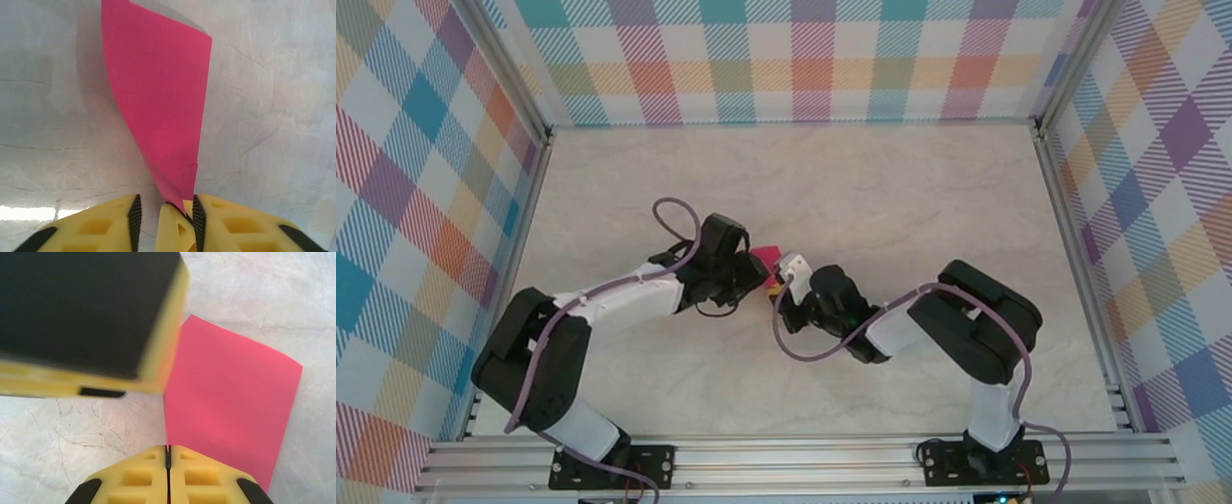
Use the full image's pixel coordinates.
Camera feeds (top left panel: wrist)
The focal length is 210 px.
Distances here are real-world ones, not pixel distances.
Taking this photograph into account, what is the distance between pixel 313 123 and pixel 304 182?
3.87 inches

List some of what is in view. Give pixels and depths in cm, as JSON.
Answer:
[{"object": "paper", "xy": [158, 95], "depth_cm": 12.0}]

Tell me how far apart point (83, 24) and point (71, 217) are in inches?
3.77

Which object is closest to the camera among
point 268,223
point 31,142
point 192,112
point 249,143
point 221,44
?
point 268,223

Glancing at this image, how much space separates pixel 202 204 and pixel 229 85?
0.435 feet

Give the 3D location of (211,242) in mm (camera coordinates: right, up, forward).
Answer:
(14, -34, 60)

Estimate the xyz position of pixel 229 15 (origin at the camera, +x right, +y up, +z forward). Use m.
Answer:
(0.053, 0.091, 0.167)

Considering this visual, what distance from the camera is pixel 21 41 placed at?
0.10 m

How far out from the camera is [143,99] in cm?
11.7

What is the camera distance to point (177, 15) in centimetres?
14.0

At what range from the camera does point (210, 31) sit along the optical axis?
0.16m

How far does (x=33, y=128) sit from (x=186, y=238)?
0.326 ft

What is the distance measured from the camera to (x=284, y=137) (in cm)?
26.0

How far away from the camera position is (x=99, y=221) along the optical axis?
0.07 meters

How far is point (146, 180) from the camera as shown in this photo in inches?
6.06

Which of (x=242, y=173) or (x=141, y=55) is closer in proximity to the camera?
(x=141, y=55)

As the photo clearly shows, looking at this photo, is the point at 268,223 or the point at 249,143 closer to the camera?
the point at 268,223

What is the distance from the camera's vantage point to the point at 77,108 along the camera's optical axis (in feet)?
0.38
